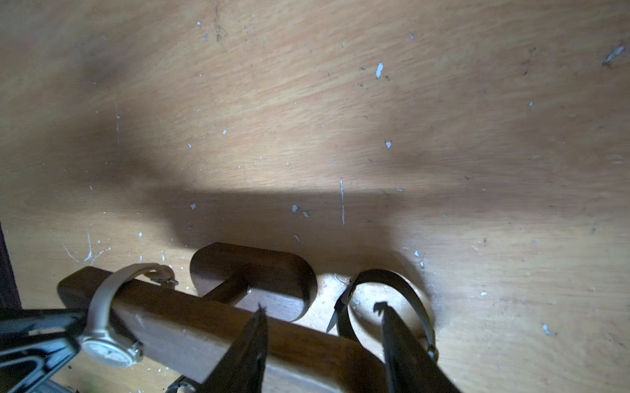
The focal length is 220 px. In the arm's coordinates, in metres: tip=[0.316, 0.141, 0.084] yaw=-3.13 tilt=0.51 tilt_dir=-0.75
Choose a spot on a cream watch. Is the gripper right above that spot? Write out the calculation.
Cream watch: at (109, 352)
Going straight down, the gripper lands at: (320, 320)
Offset right in the image ≈ -0.132 m
Offset up in the image ≈ -0.043 m
Image right, in the arm's axes = (cos(yaw), sin(yaw)) = (cos(-3.13), sin(-3.13)) = (-1.000, -0.012)
Image up, in the arm's axes = (-sin(yaw), cos(yaw)) = (0.012, -1.000)
Move = offset right · image right + offset up · image up = -0.132 · (-1.000, -0.012) + (-0.043) · (0.012, -1.000) = (0.131, 0.045) m
New position = tip + move = (0.316, 0.141) + (0.131, 0.045) = (0.447, 0.186) m
Distance to move = √(0.131² + 0.045²) = 0.139 m
Lined up (within 0.02 m)? 0.139 ≥ 0.02, so no
